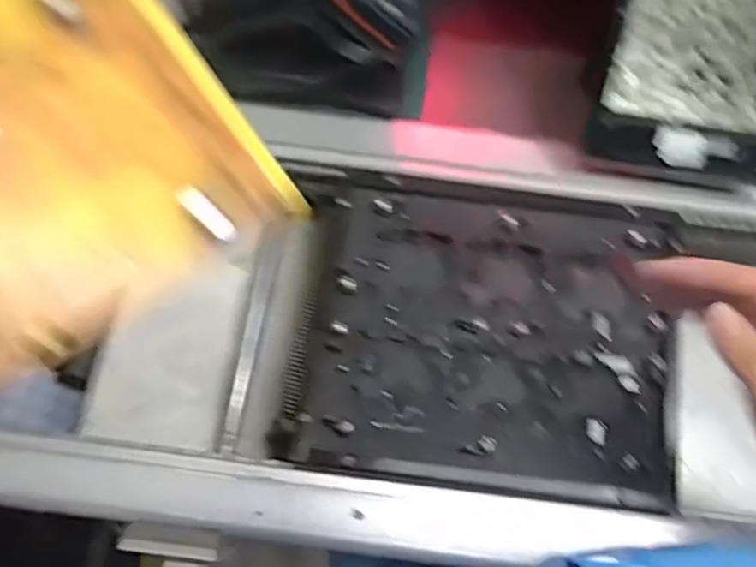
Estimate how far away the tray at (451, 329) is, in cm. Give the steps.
Endpoints: (303, 327), (666, 374)
Physical size ≈ 27.2 cm
Apparent size = sqrt((666 - 303)^2 + (374 - 327)^2) = 366 px
Focal length ≈ 670 px
Depth = focal length * physical size / apparent size = 670 * 27.2 / 366 = 49.8 cm
